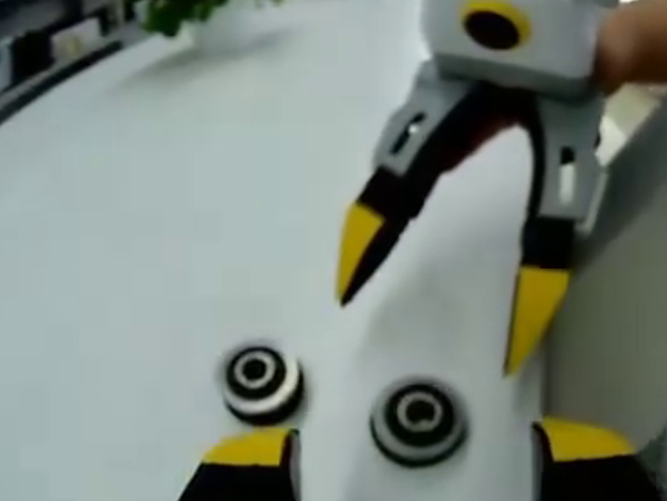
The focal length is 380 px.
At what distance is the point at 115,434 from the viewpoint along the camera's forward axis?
172 mm

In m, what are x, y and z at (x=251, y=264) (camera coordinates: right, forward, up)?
(-0.056, 0.258, -0.009)

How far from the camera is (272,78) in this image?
0.544m

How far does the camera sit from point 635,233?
0.187 meters

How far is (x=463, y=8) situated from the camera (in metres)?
0.117

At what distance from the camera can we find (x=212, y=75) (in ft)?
1.959

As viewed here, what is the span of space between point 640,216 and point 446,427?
178 mm

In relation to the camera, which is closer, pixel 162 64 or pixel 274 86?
pixel 274 86

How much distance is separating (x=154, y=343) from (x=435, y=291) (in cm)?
17.7

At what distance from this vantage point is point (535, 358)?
0.185 metres

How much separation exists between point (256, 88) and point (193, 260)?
1.137 feet

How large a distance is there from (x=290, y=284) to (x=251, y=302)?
0.028m

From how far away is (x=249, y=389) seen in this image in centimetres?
17.0

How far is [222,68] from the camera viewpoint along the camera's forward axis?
626mm

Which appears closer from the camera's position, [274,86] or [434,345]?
[434,345]

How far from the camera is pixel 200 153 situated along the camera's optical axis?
38.3 cm

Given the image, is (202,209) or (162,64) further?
(162,64)

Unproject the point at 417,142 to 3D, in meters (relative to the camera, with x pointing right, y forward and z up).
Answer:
(0.039, 0.175, 0.052)

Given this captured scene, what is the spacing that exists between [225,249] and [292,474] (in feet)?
0.656

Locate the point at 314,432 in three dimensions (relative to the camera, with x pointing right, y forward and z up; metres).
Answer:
(-0.012, 0.171, -0.087)

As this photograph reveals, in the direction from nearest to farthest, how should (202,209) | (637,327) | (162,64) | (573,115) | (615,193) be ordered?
(573,115) → (637,327) → (615,193) → (202,209) → (162,64)

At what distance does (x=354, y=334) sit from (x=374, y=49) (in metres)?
0.599

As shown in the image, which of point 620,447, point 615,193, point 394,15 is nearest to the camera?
point 620,447
